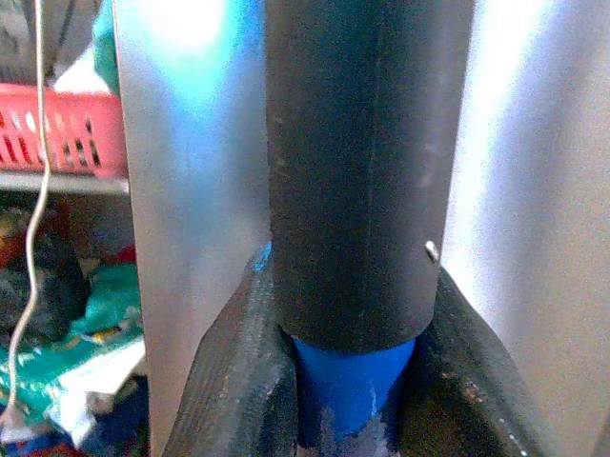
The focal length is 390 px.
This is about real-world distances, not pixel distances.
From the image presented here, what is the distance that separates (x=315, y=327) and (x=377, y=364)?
0.038 feet

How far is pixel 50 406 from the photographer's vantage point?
597mm

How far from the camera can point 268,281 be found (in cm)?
7.1

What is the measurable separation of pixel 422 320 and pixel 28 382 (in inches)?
29.40

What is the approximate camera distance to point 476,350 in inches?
2.37

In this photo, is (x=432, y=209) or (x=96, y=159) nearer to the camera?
(x=432, y=209)

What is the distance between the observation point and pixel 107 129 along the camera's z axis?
535 mm

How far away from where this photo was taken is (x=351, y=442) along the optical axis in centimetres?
6.5

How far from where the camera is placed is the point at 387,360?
0.060 metres

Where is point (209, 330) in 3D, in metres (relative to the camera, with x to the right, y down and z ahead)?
(-0.017, 0.018, 0.067)

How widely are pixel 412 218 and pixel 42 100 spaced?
22.78 inches

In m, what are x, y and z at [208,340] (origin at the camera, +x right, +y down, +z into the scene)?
(-0.016, 0.019, 0.065)

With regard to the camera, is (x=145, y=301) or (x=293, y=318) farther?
(x=145, y=301)

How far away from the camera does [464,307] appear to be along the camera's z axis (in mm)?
68

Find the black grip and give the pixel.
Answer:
(353, 170)

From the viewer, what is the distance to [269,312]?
6.5 centimetres

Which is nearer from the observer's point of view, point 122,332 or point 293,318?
point 293,318
